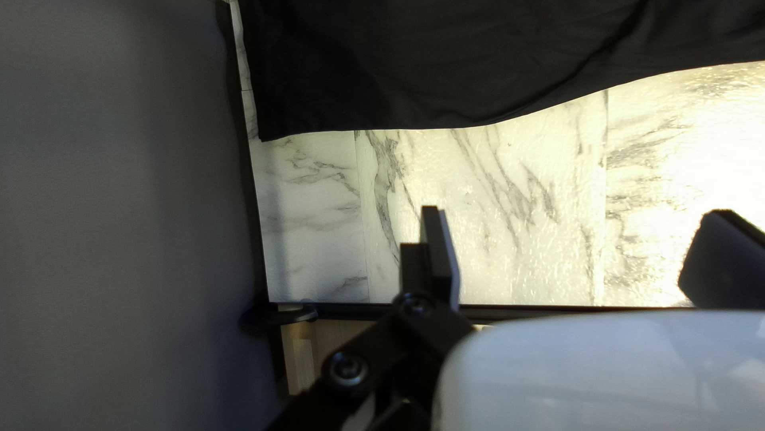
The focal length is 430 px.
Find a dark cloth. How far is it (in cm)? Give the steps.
Location: (365, 63)
Edge pixels: (251, 70), (677, 70)
Size in pixels = 677 - 251 = 426 px
Physical size ≈ 51.4 cm
Distance from the camera = focal length * physical size / size in pixels = 430 * 51.4 / 426 = 51.9 cm
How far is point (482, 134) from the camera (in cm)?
53.3
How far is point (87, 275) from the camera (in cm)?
40.2
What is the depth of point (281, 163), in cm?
60.1
